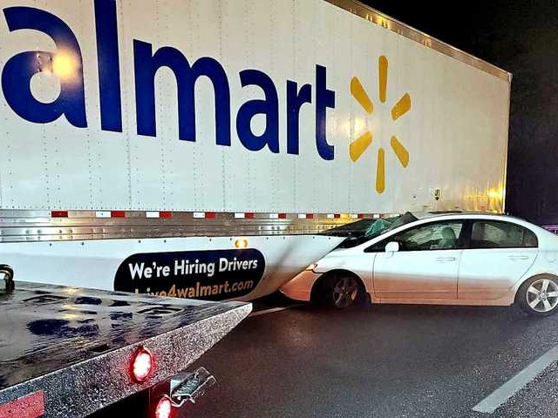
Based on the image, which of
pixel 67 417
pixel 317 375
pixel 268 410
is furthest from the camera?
pixel 317 375

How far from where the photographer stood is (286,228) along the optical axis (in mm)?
6117

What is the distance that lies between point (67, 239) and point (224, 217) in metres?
1.75

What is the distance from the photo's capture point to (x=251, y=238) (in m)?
5.70

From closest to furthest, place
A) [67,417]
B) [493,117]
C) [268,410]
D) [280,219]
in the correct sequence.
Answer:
[67,417]
[268,410]
[280,219]
[493,117]

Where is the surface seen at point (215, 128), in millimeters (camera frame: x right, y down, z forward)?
(-723, -925, 5291)

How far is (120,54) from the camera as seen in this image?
454cm

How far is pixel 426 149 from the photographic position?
8.38 m

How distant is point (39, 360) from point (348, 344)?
4.18 metres

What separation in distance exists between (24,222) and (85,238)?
0.53m

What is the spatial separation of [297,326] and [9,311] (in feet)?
13.9

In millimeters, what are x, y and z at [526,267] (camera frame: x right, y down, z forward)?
(3352, 798, 6143)

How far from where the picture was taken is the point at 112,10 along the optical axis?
448 centimetres

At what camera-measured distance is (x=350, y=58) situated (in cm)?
684

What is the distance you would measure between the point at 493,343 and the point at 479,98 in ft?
20.8

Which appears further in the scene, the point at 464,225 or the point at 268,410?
the point at 464,225

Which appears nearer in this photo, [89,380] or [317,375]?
[89,380]

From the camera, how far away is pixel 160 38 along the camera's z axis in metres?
4.81

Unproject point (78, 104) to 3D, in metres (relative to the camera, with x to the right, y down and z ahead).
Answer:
(-1.86, -0.97, 4.30)

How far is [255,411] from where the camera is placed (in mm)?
3541

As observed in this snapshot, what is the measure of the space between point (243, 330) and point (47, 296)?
3670 mm

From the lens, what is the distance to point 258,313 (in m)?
6.38

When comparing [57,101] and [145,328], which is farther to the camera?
[57,101]
